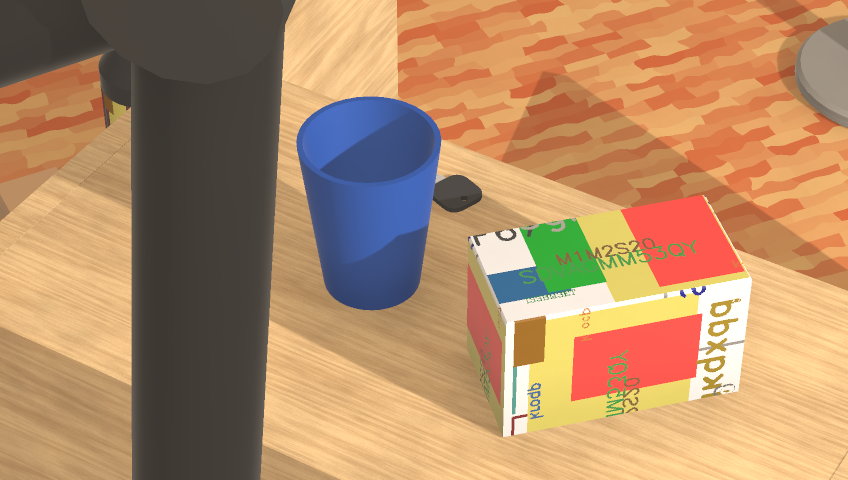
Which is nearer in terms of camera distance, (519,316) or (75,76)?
(519,316)

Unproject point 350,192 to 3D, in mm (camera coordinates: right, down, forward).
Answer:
(-35, -23, 1087)

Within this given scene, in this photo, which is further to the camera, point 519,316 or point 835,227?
point 835,227

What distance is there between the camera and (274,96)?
2.490 feet

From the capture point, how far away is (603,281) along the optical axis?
1054 mm

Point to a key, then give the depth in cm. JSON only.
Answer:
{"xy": [456, 193], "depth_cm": 121.4}

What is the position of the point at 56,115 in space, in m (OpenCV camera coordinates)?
(-0.263, -0.089, 1.629)

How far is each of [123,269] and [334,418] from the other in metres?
0.155

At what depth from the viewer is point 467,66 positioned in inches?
65.79

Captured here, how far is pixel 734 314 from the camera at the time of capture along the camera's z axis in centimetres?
106.8

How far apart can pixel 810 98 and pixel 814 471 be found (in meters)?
0.608

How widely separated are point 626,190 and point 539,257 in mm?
505

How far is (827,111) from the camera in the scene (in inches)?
63.62

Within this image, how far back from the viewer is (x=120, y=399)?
3.680ft

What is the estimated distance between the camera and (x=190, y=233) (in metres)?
0.780

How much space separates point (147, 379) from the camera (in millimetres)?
838

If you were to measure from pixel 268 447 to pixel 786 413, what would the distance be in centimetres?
24.9

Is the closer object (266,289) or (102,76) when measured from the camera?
(266,289)
